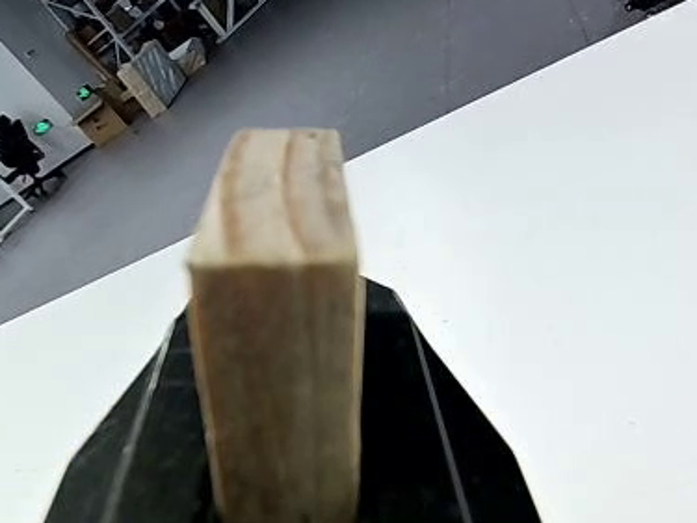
Estimate depth: pixel (218,200). [centimetres]
=> about 6.1 cm
From this vantage point, how far off is pixel (289,136), in centimetres?
=> about 7.2 cm
Say which is nearer to the lens: pixel (127,406) or pixel (690,4).
=> pixel (127,406)
How far do you reckon pixel (127,406) is from pixel (218,200), in centimetres?
=> about 2.6 cm
Tell me which of pixel (95,295) and pixel (60,494) is more distant from the lens.
=> pixel (95,295)
Pixel (344,268) — depth, in centimetres?
=> about 5.6 cm
